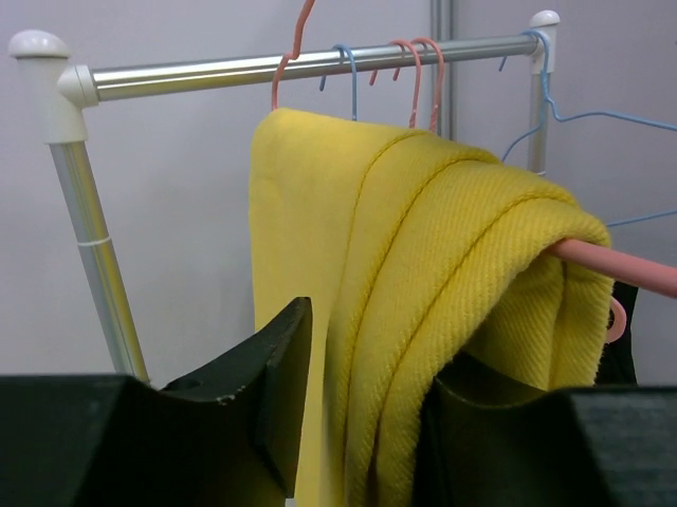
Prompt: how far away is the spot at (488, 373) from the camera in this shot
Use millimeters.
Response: 80 mm.

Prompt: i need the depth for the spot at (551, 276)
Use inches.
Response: 3.7 in.

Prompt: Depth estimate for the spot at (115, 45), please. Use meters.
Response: 0.449 m.

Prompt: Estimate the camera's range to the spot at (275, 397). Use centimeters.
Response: 8.8 cm.

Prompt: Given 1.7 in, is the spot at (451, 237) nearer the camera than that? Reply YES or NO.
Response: NO.

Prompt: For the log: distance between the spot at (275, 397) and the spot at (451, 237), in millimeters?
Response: 50 mm.

